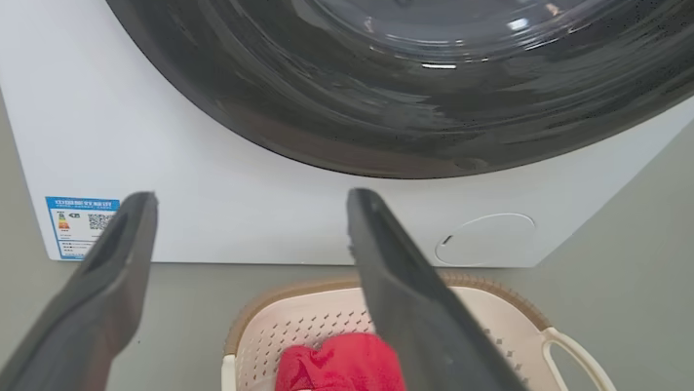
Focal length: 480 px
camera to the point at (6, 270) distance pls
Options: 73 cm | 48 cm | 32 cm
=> 48 cm
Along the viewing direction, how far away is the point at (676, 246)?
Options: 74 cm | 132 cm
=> 74 cm
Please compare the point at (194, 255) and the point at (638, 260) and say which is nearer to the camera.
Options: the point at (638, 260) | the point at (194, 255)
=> the point at (194, 255)
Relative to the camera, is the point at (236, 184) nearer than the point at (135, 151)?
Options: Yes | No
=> No
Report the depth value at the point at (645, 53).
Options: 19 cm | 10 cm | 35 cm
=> 35 cm
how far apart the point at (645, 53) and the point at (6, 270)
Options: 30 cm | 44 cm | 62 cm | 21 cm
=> 62 cm
